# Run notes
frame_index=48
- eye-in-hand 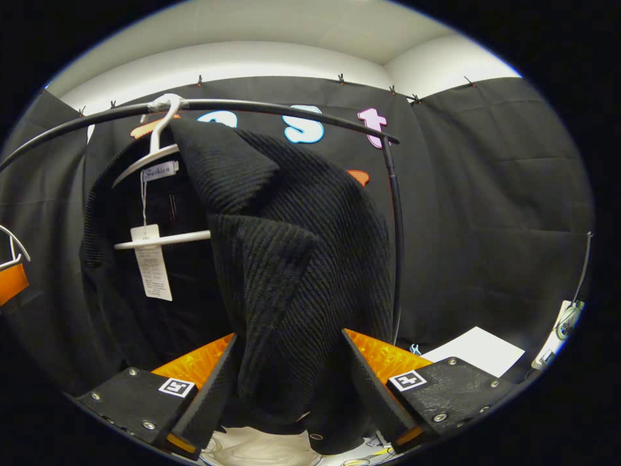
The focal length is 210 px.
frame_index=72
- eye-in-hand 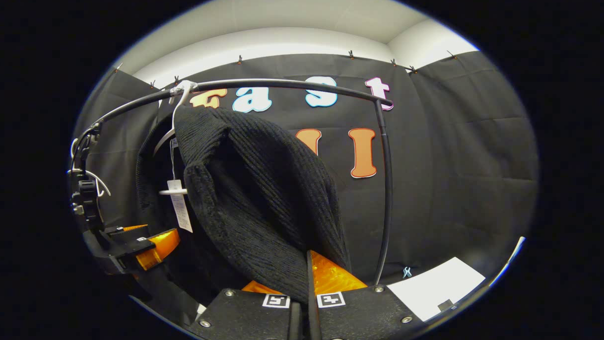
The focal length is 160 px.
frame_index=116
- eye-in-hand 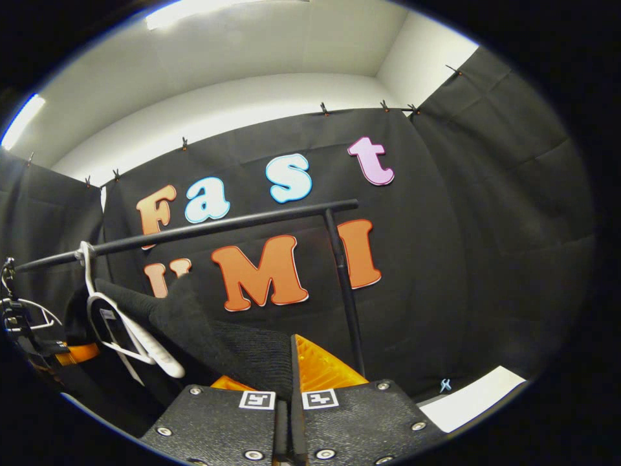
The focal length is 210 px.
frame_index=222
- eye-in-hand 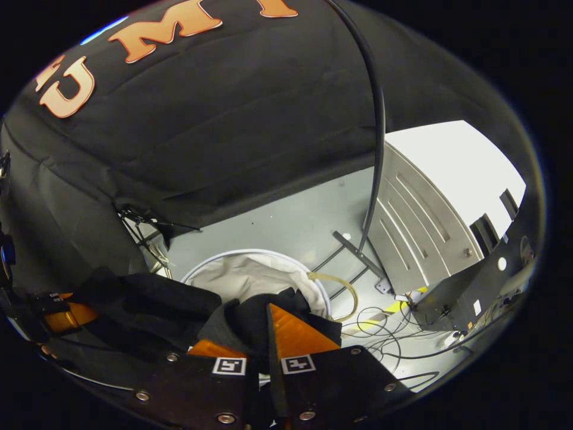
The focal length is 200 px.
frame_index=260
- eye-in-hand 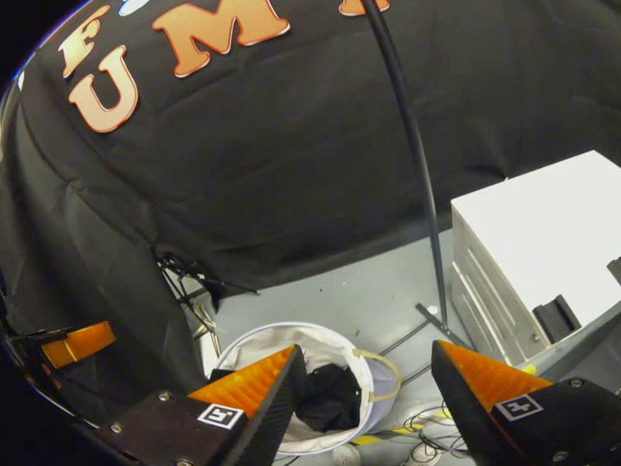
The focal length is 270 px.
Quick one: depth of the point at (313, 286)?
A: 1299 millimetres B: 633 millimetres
A
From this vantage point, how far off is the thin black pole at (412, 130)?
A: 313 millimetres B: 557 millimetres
A
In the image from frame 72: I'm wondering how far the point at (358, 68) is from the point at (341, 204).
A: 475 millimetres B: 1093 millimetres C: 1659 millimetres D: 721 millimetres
B
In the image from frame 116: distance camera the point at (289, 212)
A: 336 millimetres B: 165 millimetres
A
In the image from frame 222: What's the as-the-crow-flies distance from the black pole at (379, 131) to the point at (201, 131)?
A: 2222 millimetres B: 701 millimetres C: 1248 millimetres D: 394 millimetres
B
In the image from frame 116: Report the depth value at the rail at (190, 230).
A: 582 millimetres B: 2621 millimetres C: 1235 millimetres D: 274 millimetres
D
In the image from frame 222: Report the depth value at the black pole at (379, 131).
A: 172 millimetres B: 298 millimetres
B
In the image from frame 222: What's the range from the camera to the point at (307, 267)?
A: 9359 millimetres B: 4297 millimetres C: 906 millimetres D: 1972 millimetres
C
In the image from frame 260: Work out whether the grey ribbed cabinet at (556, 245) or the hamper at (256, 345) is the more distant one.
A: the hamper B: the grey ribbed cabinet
A
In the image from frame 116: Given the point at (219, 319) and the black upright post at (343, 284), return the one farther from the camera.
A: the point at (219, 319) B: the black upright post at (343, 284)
A
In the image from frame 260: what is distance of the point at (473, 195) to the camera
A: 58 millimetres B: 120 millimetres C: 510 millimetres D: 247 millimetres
C
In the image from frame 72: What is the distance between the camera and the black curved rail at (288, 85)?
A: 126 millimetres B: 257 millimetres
B
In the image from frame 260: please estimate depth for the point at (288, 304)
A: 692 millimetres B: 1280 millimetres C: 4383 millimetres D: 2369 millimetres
B
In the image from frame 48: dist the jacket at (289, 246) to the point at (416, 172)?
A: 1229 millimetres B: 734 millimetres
A
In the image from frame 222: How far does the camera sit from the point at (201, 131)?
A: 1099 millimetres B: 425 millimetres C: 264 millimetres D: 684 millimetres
D
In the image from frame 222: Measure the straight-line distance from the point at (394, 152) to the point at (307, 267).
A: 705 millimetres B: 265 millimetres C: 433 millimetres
A
